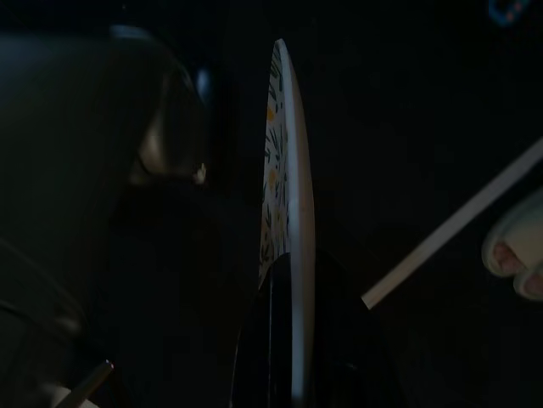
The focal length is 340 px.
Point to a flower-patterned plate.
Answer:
(283, 169)

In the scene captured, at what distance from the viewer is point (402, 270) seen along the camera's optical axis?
0.62 metres

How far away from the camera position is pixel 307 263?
7.4 centimetres

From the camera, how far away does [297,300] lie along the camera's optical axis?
7.0cm

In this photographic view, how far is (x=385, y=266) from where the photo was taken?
24.39 inches

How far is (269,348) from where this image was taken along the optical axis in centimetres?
6.6

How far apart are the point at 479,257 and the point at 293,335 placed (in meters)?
0.66

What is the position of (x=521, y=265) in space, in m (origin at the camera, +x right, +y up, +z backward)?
(0.425, -0.113, -0.579)

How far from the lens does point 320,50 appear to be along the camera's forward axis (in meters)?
0.54

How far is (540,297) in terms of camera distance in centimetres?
59.5

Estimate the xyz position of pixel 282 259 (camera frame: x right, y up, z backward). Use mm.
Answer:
(3, -14, -78)

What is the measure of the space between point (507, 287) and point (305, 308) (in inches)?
27.76

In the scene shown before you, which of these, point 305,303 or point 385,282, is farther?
point 385,282

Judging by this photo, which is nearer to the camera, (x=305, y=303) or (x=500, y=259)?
(x=305, y=303)

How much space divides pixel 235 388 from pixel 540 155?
0.69 m

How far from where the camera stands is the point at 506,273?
597 mm
